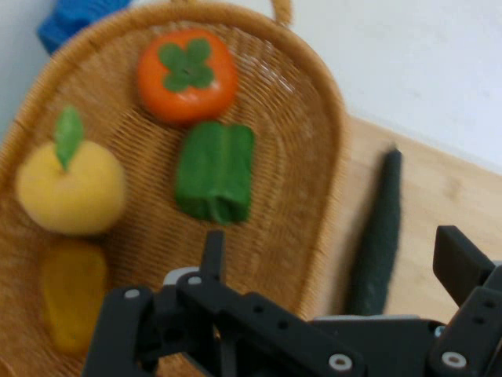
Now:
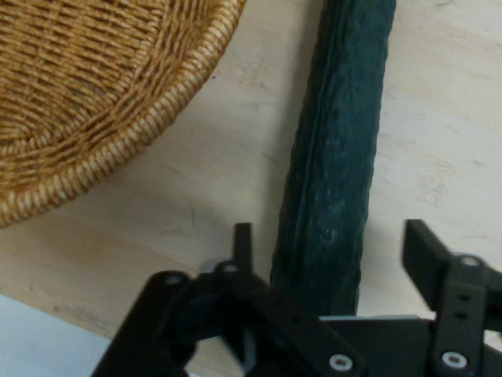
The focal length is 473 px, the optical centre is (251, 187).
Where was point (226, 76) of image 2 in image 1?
hidden
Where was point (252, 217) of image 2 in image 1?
out of view
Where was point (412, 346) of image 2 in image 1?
on the gripper
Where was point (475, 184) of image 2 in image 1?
out of view
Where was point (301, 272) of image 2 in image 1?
out of view
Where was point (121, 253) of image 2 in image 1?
out of view
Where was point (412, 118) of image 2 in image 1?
hidden
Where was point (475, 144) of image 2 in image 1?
out of view
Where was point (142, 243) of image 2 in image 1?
out of view
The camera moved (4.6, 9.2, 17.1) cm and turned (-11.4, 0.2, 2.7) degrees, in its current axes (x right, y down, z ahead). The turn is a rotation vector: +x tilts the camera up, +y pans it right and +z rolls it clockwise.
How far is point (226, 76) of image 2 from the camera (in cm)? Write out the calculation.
In image 1: hidden, so can't triangulate
Depth by eye ≈ 24.7 cm
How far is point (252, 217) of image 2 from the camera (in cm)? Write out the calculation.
In image 1: out of view, so can't triangulate
Depth by eye ≈ 23.5 cm
